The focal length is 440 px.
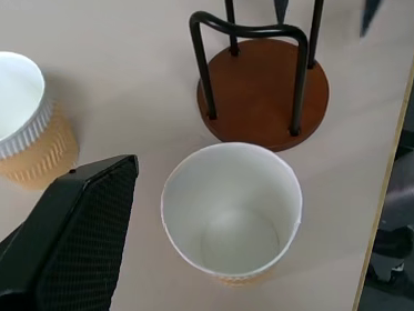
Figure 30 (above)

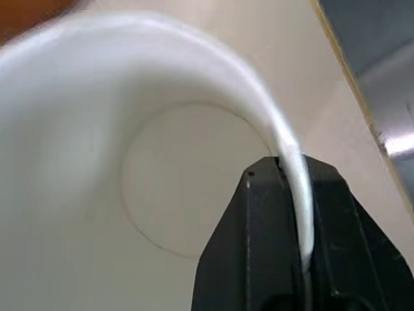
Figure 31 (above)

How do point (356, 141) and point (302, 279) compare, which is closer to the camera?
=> Point (302, 279) is closer.
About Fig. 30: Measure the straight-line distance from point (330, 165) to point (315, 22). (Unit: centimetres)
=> Roughly 10.6 cm.
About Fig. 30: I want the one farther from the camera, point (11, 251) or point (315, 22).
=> I think point (315, 22).
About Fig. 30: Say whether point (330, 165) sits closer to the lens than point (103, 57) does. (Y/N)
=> Y.
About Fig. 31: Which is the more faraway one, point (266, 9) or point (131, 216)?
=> Point (266, 9) is further.
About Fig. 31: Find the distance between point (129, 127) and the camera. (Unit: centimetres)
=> About 13.8 cm from the camera.
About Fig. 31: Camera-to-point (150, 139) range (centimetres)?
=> Roughly 14.4 cm from the viewpoint.
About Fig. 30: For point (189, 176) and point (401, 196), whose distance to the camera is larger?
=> Looks like point (401, 196).
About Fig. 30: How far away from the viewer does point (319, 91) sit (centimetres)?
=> Depth: 34.3 cm.
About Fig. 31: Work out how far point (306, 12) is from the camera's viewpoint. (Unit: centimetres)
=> 17.6 cm from the camera.
